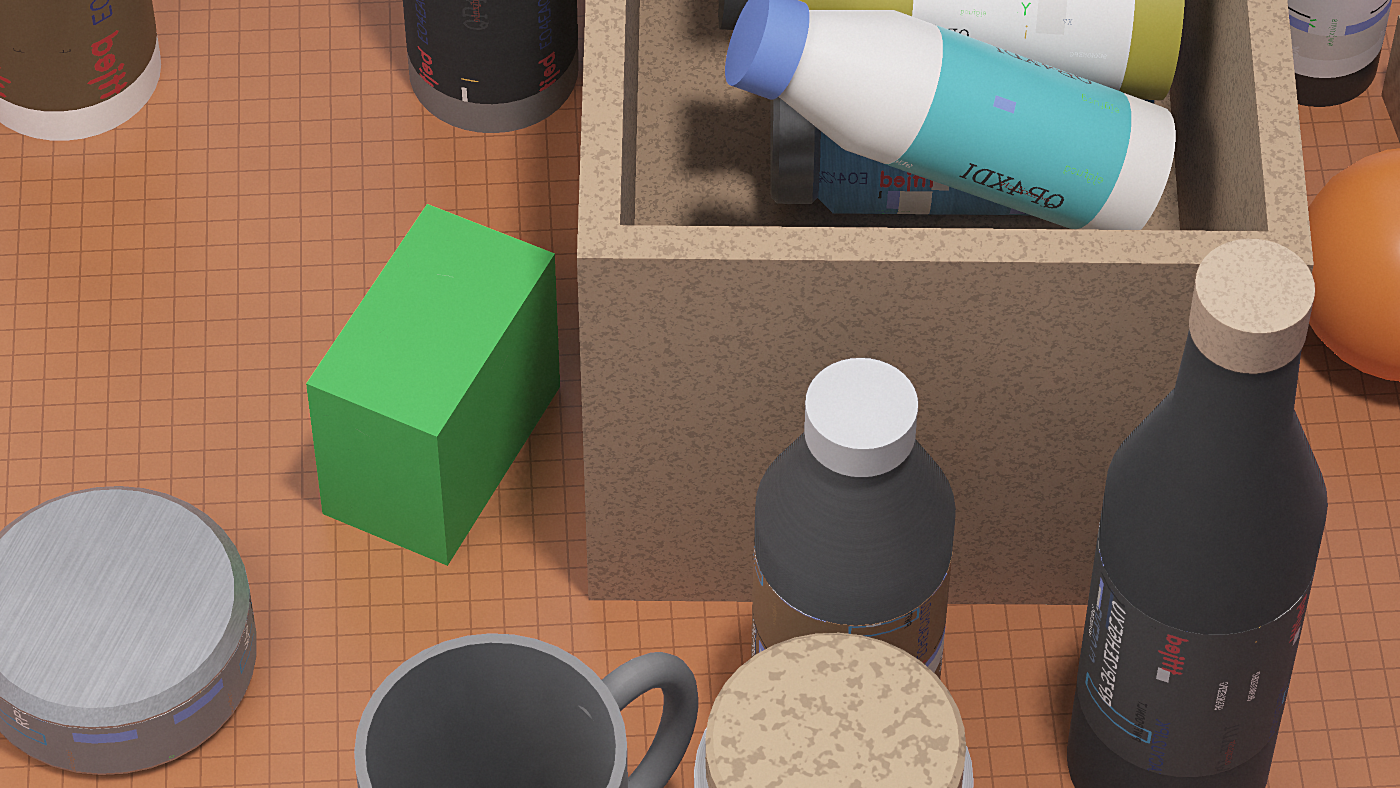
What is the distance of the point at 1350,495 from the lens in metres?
1.280

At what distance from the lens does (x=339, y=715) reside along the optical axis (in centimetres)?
123.2

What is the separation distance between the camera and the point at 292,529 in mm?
1272

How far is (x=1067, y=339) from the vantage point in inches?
45.16

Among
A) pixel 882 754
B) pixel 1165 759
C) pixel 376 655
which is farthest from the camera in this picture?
pixel 376 655

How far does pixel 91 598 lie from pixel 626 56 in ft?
0.737

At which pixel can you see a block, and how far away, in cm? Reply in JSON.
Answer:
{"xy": [435, 383], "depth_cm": 122.0}

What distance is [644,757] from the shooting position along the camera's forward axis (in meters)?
1.184

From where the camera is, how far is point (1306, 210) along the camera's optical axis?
113.0 cm

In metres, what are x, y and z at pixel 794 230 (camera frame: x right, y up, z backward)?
(0.026, 0.045, -1.125)

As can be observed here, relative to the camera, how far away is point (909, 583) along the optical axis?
3.694 ft

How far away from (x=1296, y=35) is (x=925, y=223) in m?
0.137

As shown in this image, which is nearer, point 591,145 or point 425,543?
point 591,145

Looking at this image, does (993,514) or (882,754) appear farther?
(993,514)

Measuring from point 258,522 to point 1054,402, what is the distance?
0.261 meters

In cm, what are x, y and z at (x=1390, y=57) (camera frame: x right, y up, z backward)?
(22.8, 11.1, -135.9)

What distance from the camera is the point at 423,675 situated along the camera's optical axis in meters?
1.122

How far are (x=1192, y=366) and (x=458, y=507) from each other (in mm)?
283
